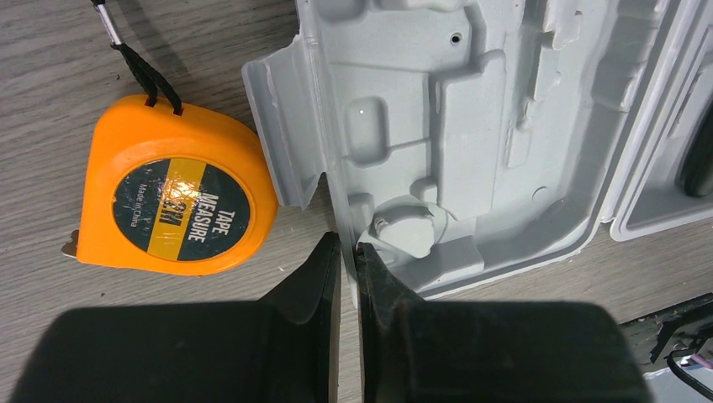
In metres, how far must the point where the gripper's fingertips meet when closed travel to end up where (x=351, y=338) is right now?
0.090

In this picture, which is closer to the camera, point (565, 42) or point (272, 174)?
point (272, 174)

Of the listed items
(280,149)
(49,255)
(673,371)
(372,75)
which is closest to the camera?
(280,149)

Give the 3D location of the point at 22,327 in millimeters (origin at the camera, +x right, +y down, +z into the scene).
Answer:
(-140, 53, 151)

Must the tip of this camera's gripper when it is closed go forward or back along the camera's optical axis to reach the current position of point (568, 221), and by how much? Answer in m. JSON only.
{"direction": "forward", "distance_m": 0.024}

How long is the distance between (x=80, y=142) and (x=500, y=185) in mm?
157

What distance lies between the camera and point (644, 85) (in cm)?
12.9

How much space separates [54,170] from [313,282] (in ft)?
0.316

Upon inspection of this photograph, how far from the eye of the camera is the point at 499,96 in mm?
120

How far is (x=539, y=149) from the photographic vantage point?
15.1cm

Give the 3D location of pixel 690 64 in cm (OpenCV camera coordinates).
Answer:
(12.3, -5.1, 13.3)

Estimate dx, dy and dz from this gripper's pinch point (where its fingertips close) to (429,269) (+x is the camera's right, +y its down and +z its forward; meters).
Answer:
(0.037, 0.012, 0.018)

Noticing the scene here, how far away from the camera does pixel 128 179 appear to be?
0.346ft

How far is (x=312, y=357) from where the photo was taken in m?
0.061

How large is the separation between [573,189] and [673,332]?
25.7cm

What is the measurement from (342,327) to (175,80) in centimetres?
15.2

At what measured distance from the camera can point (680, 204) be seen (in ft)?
0.609

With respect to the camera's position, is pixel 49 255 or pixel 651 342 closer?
pixel 49 255

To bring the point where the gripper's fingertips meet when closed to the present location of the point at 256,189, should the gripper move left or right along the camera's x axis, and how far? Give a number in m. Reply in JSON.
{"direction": "left", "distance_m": 0.029}

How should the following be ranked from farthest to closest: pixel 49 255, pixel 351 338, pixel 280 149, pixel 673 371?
1. pixel 673 371
2. pixel 351 338
3. pixel 49 255
4. pixel 280 149

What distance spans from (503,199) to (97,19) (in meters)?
0.159

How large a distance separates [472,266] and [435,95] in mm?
85

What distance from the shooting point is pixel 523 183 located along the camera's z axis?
16.1 centimetres

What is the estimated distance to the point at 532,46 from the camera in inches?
4.72

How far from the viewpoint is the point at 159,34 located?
0.103 meters

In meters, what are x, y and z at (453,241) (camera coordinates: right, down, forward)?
(0.045, 0.018, 0.170)

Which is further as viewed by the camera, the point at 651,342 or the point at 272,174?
the point at 651,342
